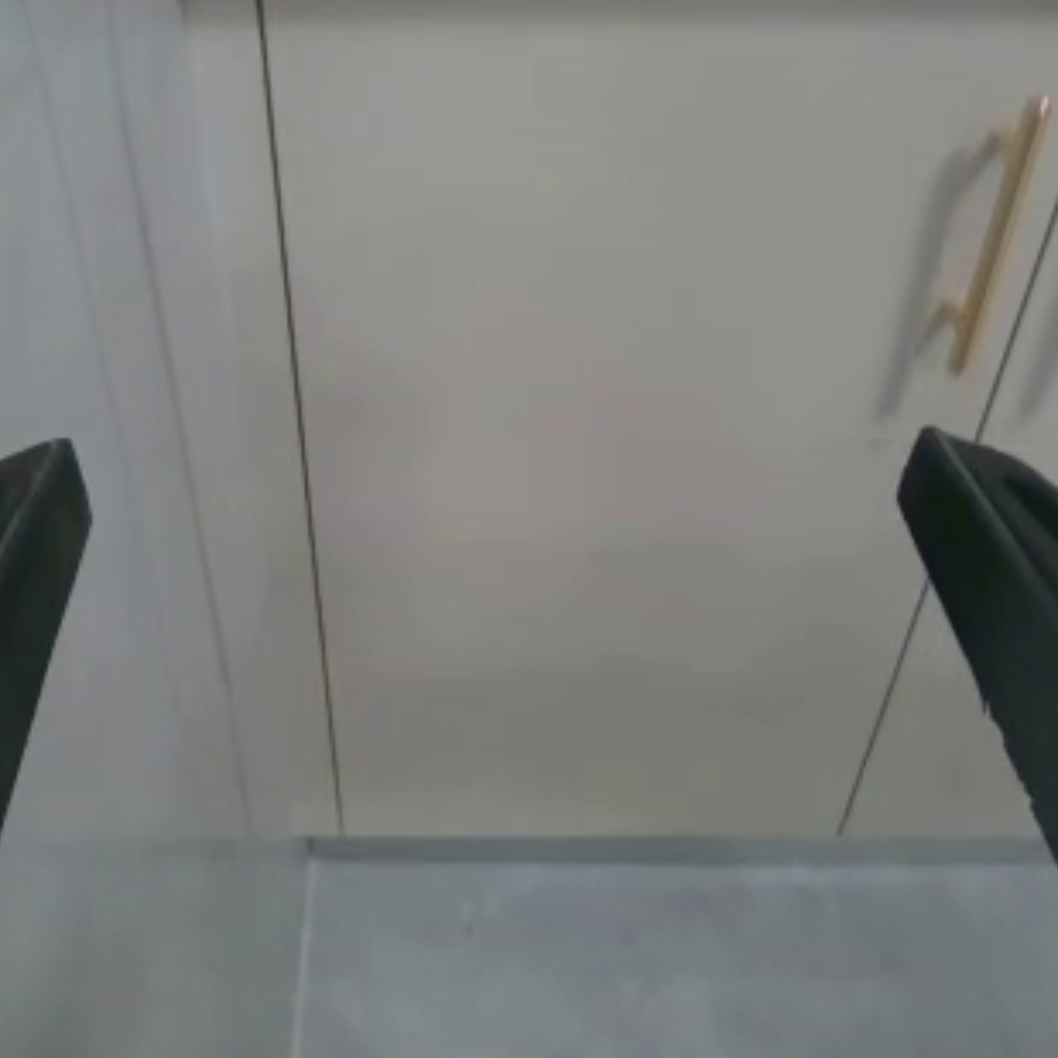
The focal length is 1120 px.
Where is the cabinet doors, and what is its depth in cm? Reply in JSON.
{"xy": [700, 371], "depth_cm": 61.3}
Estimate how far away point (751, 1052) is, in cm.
85.1
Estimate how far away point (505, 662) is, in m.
0.75
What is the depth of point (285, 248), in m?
0.56
